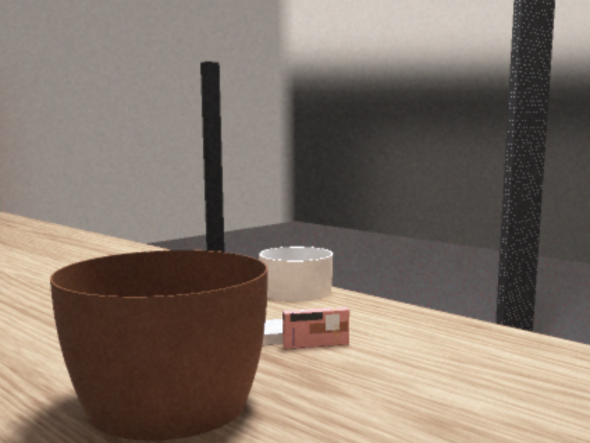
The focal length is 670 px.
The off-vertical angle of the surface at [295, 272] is 1°.
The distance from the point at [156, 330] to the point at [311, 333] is 284 mm.
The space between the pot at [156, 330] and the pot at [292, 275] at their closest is 277 mm.
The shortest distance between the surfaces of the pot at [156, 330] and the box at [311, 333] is 95 mm.
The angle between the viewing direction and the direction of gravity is 82°.
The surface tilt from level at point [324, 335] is 90°.
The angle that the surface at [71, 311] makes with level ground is 88°.
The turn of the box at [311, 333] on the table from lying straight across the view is 11°.
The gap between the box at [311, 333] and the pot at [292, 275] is 183 mm.
